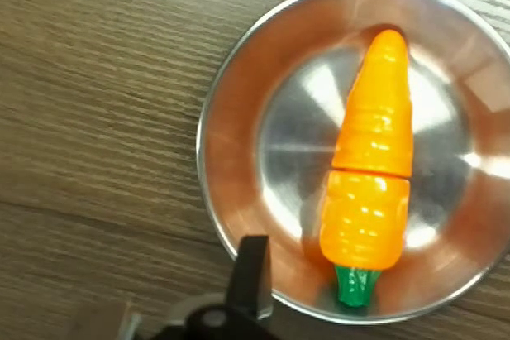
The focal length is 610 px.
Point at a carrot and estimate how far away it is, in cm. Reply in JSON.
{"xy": [367, 188], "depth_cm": 23.9}
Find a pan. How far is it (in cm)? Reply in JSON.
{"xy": [272, 116], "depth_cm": 26.4}
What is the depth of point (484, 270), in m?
0.25
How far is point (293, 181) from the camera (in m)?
0.27
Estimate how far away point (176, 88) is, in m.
0.27
